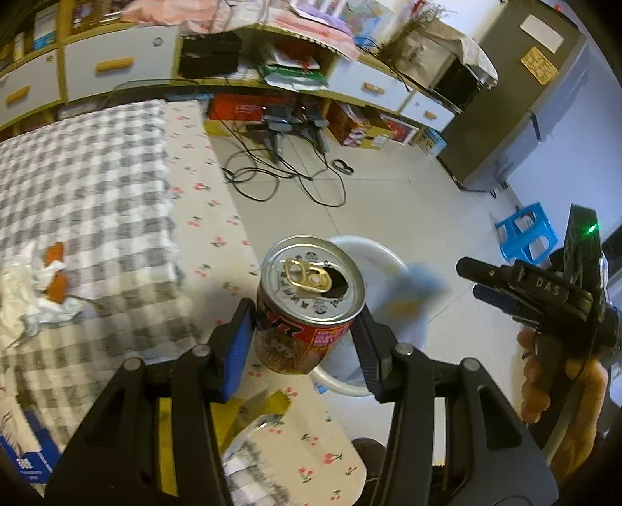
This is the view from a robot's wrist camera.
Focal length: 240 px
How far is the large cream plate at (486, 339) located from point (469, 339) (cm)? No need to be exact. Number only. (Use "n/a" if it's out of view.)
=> n/a
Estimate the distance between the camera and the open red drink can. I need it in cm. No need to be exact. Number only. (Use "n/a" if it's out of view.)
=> 9
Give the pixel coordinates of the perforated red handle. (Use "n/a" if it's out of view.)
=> n/a
